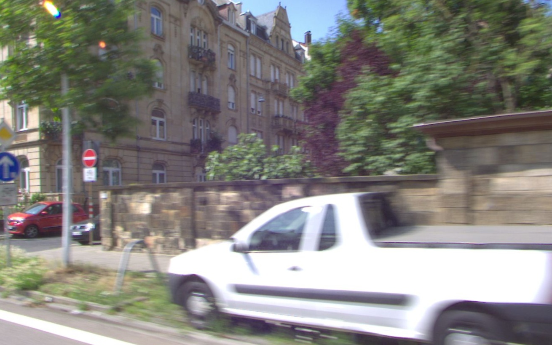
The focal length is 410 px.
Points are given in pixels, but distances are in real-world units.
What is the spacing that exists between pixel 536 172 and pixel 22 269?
857 centimetres

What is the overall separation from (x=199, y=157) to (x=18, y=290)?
25.9m

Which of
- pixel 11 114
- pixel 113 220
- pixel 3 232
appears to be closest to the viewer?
pixel 113 220

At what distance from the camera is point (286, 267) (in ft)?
13.6

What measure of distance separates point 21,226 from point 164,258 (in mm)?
11536

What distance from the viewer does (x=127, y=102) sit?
7.47 m

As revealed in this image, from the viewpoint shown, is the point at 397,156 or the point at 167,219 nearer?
the point at 397,156

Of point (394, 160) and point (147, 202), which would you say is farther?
point (147, 202)

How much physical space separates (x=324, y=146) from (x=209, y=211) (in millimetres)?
5883

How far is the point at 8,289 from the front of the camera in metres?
6.75

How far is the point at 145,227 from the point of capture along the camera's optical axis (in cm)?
1108

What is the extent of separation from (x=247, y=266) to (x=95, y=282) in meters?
3.76

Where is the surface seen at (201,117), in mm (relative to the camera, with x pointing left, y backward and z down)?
(6090, -33902, -4251)

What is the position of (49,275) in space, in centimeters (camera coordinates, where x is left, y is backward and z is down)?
(408, -720, 178)

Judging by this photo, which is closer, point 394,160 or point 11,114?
point 394,160

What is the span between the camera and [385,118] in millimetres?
10609

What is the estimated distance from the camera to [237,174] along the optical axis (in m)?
14.3

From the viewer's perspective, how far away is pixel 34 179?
24303mm

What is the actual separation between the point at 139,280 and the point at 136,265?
6.17 ft

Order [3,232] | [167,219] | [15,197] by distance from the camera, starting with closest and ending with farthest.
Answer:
[15,197]
[167,219]
[3,232]

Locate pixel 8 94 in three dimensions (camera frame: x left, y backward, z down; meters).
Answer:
(5.11, -7.83, -1.42)

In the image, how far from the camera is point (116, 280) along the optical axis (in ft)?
22.8

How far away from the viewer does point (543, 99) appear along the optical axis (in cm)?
1781
